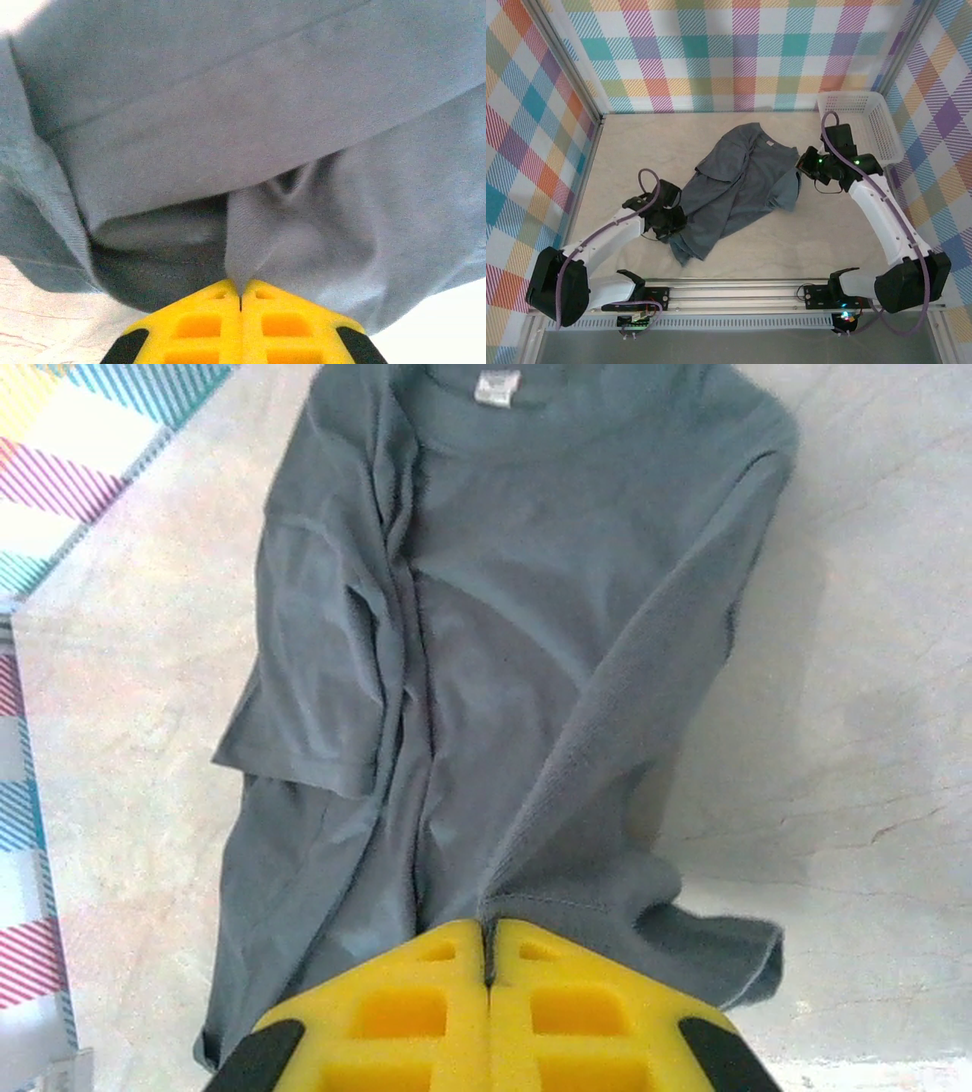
depth of point (377, 606)
[A] 676 mm [B] 343 mm
-> B
Which is at less depth: point (172, 432) or point (742, 484)?
[A] point (172, 432) [B] point (742, 484)
-> B
Check if point (447, 401) is closer to camera than point (940, 1038).
[A] No [B] Yes
-> A
For this image, determine the depth of point (693, 754).
[A] 510 mm [B] 286 mm
-> B
How far does the camera sit from point (897, 770)?
[A] 242 mm [B] 397 mm
-> A
